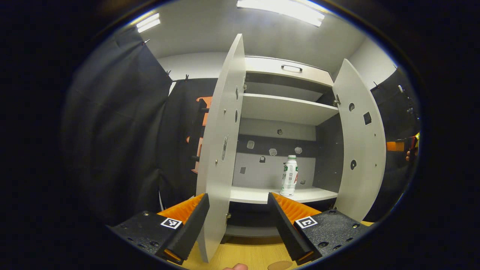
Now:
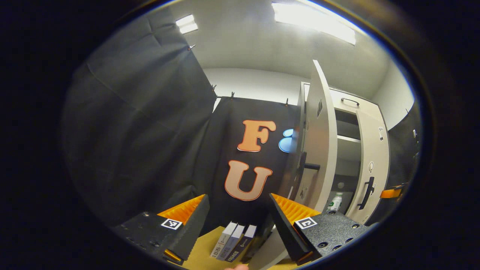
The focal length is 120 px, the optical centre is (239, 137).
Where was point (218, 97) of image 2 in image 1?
[173, 81]
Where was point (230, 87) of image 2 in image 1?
[185, 71]
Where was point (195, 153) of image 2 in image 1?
[155, 137]
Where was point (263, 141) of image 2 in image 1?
hidden
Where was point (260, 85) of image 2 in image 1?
[216, 65]
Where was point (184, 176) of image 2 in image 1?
[149, 160]
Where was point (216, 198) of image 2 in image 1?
[183, 178]
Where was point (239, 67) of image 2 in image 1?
[197, 50]
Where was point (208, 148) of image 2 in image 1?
[166, 130]
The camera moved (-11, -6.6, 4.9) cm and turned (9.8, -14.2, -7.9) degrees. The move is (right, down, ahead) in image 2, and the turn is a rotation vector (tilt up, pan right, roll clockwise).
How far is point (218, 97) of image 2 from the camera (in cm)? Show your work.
In image 1: (173, 81)
Lens distortion: too large to triangulate
Estimated depth ~ 118.7 cm
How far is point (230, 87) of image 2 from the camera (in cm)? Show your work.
In image 1: (185, 71)
Lens distortion: too large to triangulate
Estimated depth ~ 171.1 cm
